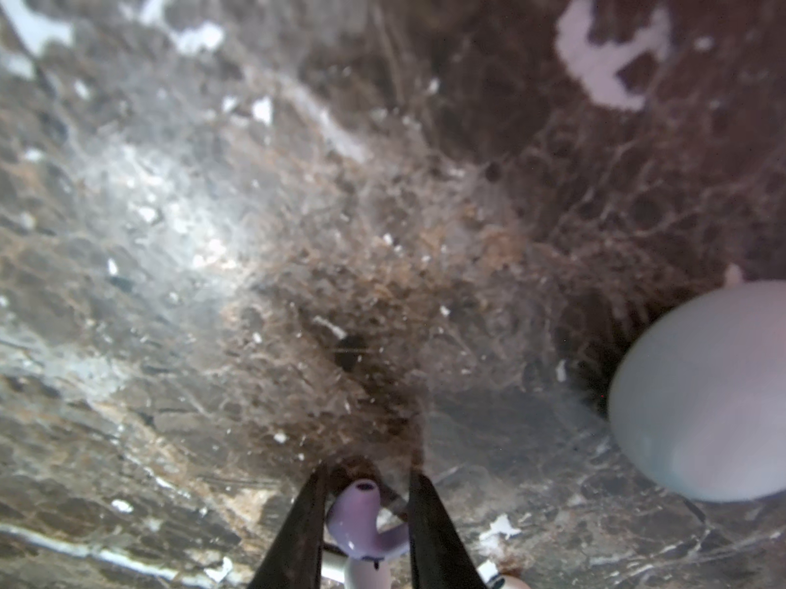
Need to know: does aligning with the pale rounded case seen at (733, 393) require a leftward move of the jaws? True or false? False.
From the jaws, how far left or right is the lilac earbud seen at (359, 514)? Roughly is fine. 2mm to the left.
